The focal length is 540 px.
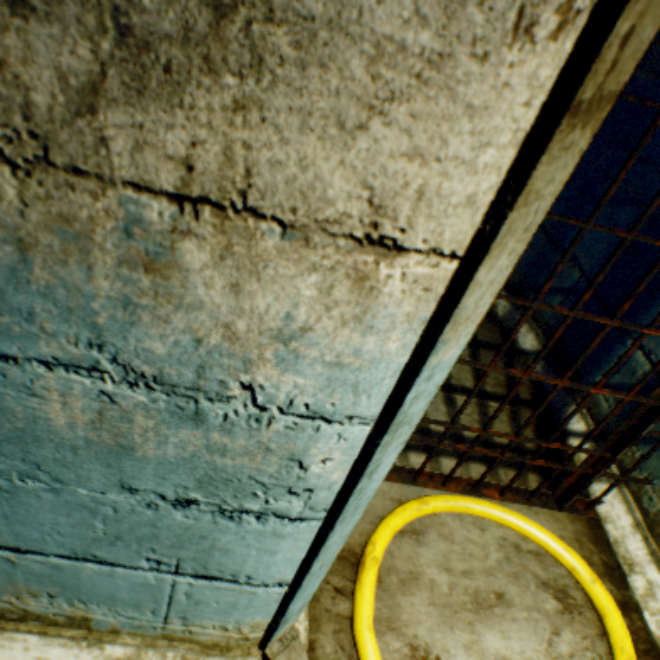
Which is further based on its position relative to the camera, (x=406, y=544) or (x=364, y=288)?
(x=406, y=544)

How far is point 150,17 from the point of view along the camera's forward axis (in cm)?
59

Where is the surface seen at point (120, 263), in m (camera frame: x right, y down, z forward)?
(-0.30, -0.09, 0.75)

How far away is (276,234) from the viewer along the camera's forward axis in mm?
739

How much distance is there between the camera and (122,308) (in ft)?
2.61

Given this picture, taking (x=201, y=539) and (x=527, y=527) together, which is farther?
(x=527, y=527)

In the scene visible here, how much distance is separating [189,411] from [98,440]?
0.66 feet

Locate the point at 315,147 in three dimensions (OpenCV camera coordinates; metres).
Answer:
(-0.02, -0.21, 0.68)

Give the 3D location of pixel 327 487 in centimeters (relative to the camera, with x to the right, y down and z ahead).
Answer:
(-1, 33, 109)

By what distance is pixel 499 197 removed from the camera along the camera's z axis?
74cm

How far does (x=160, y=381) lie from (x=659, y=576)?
253 cm

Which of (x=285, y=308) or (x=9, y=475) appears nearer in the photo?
(x=285, y=308)

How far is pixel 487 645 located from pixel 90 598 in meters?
1.54

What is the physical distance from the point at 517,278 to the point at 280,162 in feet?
12.0

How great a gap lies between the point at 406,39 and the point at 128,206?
1.22 feet

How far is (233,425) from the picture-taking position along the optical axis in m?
0.95

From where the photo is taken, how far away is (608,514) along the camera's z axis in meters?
2.73

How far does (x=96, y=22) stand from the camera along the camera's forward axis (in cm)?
59

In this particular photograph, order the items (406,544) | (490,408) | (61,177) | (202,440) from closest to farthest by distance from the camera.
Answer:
1. (61,177)
2. (202,440)
3. (406,544)
4. (490,408)

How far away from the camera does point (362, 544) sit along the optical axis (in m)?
2.22

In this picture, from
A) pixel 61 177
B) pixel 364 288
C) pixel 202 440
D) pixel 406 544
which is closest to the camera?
pixel 61 177

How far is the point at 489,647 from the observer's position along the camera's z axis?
202cm

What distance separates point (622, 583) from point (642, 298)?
57.0 inches
